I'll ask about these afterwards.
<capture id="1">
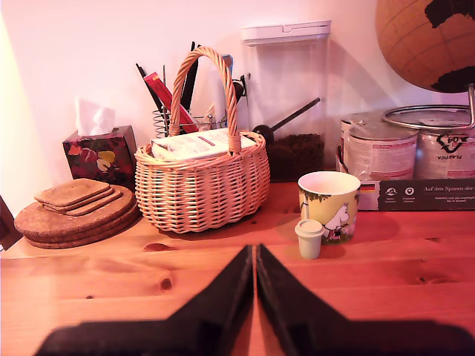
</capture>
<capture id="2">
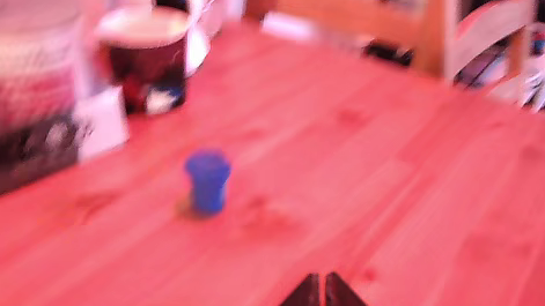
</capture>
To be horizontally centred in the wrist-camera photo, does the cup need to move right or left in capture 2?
right
